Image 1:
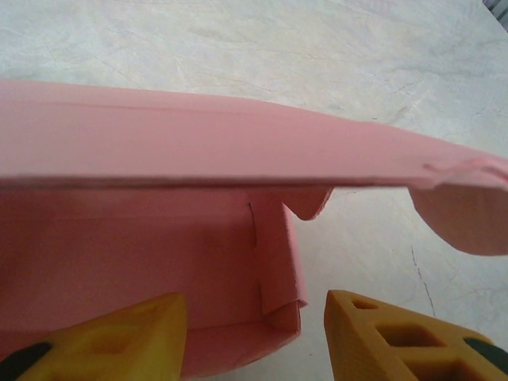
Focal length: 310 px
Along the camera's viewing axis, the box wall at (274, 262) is 14.0cm out.
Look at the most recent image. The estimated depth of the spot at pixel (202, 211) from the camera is 17.0cm.
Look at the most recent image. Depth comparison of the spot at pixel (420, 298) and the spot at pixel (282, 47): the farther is the spot at pixel (282, 47).
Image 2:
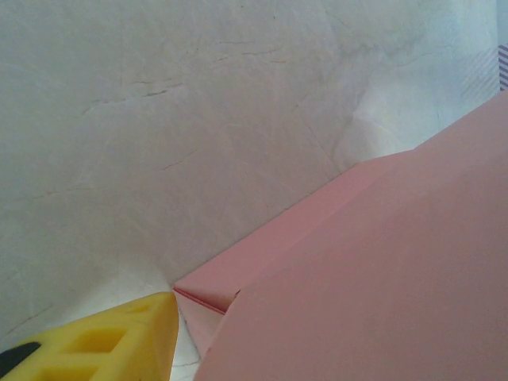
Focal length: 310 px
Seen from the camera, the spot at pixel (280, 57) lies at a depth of 16.0cm.
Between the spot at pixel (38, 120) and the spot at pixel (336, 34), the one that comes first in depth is the spot at pixel (38, 120).
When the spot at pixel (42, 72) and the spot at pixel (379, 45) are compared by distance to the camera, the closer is the spot at pixel (42, 72).
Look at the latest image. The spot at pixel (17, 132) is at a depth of 8.8cm.
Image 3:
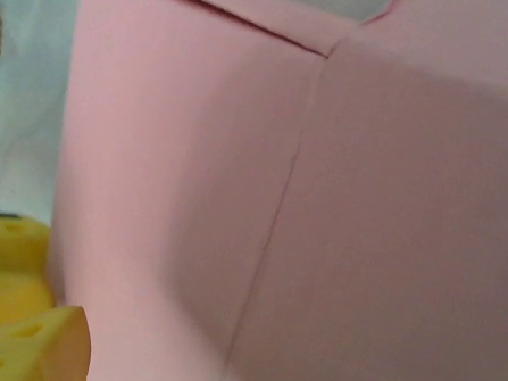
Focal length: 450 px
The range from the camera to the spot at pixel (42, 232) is 18.5cm.
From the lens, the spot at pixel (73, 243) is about 14.8cm away.
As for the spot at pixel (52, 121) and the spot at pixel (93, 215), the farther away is the spot at pixel (52, 121).
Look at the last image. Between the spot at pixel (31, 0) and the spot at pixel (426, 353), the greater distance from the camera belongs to the spot at pixel (31, 0).
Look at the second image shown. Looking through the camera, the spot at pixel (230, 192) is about 13.8cm away.
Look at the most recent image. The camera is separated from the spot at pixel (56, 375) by 7.7cm.
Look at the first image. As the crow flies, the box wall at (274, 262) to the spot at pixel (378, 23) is 32.0cm.
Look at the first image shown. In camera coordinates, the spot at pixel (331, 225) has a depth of 18.8cm.
